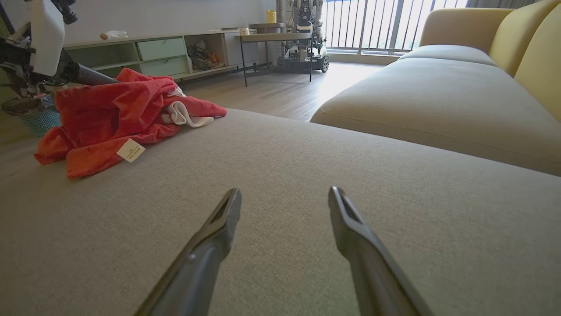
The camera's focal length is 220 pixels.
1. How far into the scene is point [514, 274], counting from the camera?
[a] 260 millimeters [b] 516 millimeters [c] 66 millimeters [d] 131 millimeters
d
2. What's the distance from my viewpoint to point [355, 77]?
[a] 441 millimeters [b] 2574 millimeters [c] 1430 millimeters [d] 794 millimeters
b
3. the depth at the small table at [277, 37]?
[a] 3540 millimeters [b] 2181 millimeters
b
